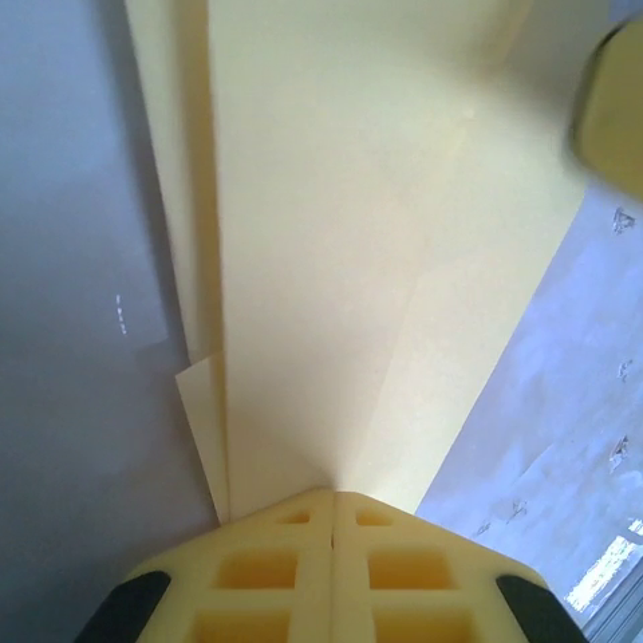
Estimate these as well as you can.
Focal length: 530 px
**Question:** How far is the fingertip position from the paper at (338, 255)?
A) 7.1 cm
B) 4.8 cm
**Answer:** B

